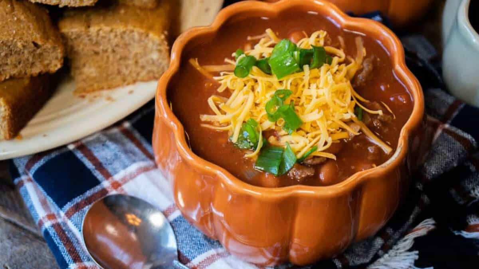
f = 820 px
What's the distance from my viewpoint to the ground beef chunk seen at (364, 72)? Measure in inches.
Roughly 14.4 inches from the viewpoint.
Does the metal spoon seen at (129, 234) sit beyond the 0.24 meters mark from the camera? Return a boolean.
True
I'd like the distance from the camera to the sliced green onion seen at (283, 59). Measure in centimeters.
34.8 centimeters from the camera.
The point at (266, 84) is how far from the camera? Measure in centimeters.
Somewhere near 35.0 centimeters.
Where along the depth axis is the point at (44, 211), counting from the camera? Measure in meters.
That's 0.393 meters.
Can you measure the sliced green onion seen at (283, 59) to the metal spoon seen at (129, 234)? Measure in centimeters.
Straight line: 10.9 centimeters.
